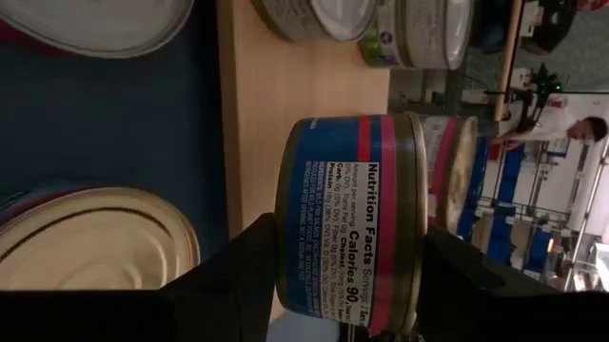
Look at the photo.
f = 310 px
The tuna tin located at (352, 204): how long? In centimeters, please. Roughly is fine.
7 cm, roughly.
depth of the tuna tin located at (352, 204)
In centimeters, please. Roughly is fine.
It's 9 cm away.
narrower than 7.8 cm, the tuna tin located at (352, 204)?
yes
How far is the pale lid located at (119, 28) from where the picture was taken? In centimeters, please. Roughly is fine.
The depth is 11 cm.
